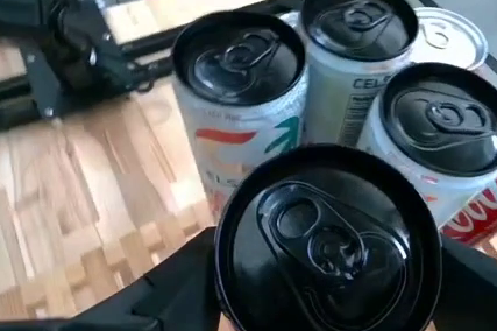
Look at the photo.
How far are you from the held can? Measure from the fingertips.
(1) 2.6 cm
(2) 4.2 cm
1
